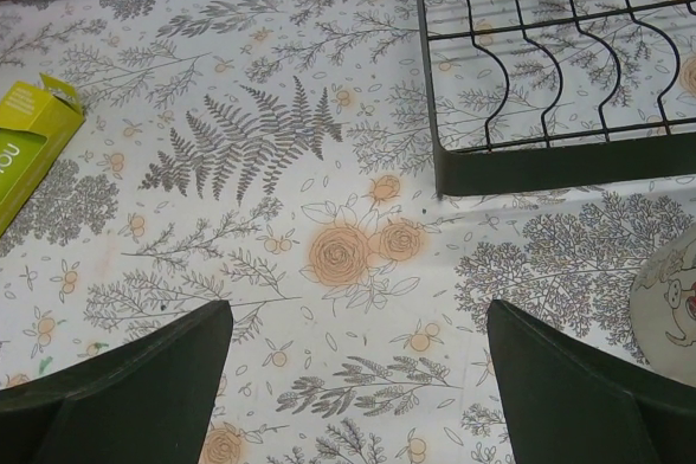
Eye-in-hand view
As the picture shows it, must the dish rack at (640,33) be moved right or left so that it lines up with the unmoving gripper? Left
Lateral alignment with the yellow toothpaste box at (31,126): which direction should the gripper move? Left
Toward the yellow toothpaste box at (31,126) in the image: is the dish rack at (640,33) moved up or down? Down
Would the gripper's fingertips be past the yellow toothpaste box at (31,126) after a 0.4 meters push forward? Yep
